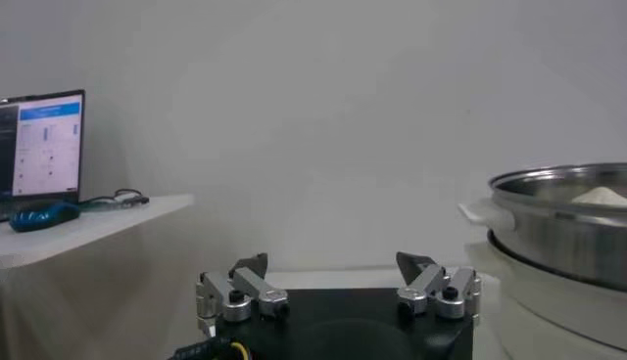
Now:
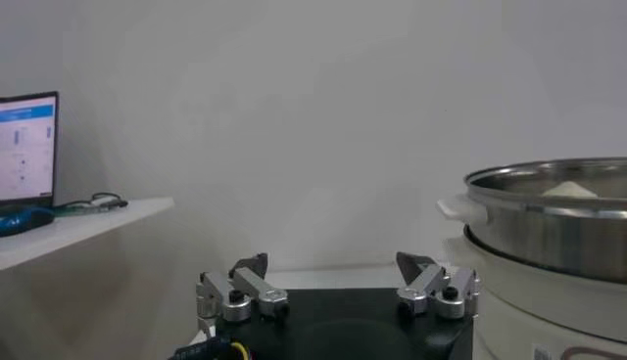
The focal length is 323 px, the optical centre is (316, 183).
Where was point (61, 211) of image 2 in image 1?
[86, 207]
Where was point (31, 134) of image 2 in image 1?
[59, 131]
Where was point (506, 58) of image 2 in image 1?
[534, 57]
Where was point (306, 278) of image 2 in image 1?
[322, 278]
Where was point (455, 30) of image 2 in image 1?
[480, 28]
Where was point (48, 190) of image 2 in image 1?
[74, 185]
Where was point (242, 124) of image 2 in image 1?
[261, 123]
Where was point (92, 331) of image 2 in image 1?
[113, 323]
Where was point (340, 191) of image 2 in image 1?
[358, 192]
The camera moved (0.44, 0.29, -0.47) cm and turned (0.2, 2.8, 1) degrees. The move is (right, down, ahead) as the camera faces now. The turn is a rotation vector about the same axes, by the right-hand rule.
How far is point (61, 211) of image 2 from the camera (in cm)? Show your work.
Match in image 1: (86, 207)
Lens distortion: small
Corrected for the turn = (86, 207) rotated by (-0.2, -2.8, -1) degrees = (62, 213)
Disparity in y = 213 - 211 = 2 px, too small to triangulate
Estimated depth ≈ 55.2 cm
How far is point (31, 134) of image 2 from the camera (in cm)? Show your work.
Match in image 1: (59, 131)
Lens distortion: small
Corrected for the turn = (59, 131) rotated by (-0.2, -2.8, -1) degrees = (31, 135)
Disparity in y = 135 - 134 = 1 px, too small to triangulate
Estimated depth ≈ 68.0 cm
